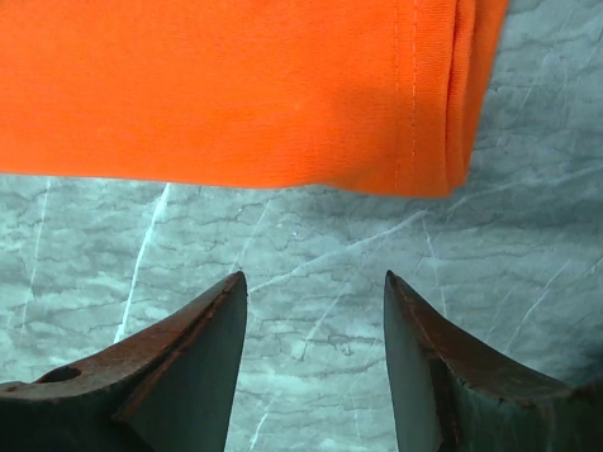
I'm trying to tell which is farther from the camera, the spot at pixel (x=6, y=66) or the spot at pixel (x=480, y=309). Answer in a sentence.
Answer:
From the camera's viewpoint, the farther of the spot at pixel (x=6, y=66) and the spot at pixel (x=480, y=309) is the spot at pixel (x=480, y=309).
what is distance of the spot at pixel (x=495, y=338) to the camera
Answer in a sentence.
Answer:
Along the camera's viewing axis, the spot at pixel (x=495, y=338) is 0.196 m out.
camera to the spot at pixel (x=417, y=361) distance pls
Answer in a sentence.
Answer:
Seen from the camera, the spot at pixel (x=417, y=361) lies at a depth of 0.088 m.
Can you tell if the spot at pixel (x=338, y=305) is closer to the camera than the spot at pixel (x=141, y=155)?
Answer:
no
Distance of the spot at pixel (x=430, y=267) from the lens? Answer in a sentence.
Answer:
The distance between the lens and the spot at pixel (x=430, y=267) is 0.182 m.
